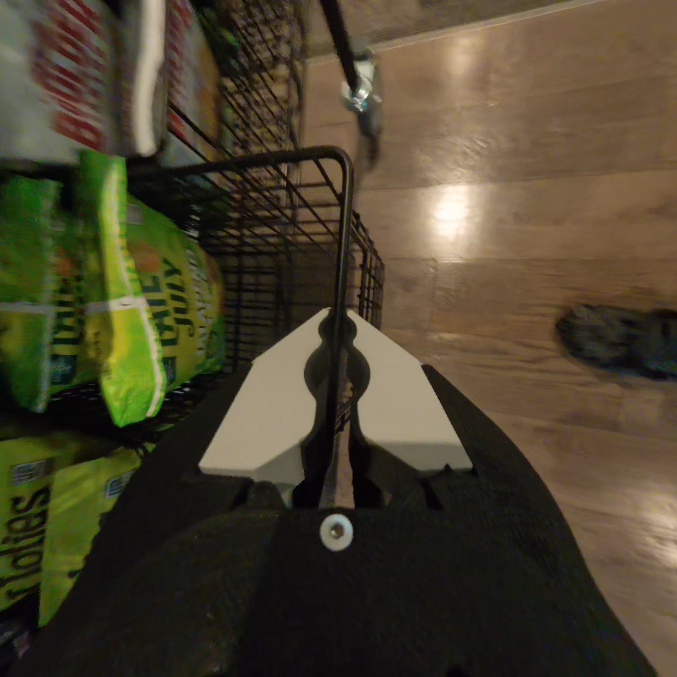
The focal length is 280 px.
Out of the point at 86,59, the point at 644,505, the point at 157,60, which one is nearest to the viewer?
the point at 157,60

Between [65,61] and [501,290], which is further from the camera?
[501,290]

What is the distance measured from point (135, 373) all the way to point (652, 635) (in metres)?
0.98

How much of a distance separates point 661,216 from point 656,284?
127 millimetres

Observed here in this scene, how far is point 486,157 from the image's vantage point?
0.63 m

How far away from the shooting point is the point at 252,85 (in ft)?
0.88

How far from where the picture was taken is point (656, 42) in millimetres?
534

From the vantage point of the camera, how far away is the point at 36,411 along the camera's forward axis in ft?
0.64

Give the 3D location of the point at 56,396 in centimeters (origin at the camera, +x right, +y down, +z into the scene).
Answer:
(-21.5, 4.4, 21.6)

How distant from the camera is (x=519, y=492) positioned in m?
0.06

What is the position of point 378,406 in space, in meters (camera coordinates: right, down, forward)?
(0.011, 0.019, 0.080)

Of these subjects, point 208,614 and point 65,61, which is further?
point 65,61

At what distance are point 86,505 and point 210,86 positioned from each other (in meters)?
0.31

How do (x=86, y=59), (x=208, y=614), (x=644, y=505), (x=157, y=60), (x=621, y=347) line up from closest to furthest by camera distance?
(x=208, y=614) → (x=157, y=60) → (x=86, y=59) → (x=621, y=347) → (x=644, y=505)

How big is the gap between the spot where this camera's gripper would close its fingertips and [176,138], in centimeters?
15.5

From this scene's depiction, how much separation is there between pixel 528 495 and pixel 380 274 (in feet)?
1.96

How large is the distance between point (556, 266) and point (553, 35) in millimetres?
476

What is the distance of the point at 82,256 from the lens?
0.18m

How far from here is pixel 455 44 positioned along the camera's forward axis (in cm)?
64.4

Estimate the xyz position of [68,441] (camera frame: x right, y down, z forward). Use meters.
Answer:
(-0.201, 0.077, 0.211)

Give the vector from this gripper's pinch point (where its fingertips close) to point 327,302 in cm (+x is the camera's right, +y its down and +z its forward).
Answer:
(-1.8, -4.4, 30.4)

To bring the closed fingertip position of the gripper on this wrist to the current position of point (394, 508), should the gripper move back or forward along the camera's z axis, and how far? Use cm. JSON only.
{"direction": "back", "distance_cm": 9.7}

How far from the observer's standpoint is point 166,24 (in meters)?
0.17

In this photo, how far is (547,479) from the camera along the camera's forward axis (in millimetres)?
599

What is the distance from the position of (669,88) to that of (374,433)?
2.960 feet

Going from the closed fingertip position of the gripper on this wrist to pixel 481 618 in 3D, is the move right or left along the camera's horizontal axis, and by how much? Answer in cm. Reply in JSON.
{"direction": "right", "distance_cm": 2.1}

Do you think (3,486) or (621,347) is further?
(621,347)
